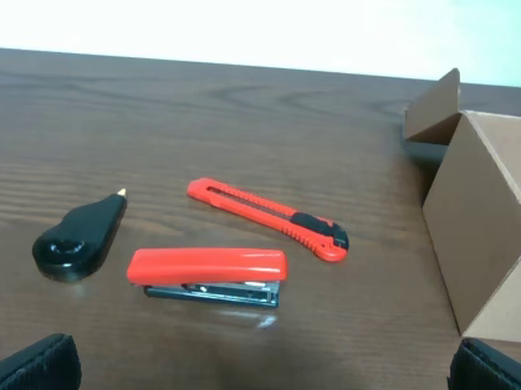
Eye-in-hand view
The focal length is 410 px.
To swap the places of the red stapler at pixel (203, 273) and the red box cutter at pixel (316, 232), which way in the image must the red box cutter move, right or left? -> left
Suppose the red box cutter is dragged straight away from the red stapler. Which way does it move in the camera's view, right or left? -> right
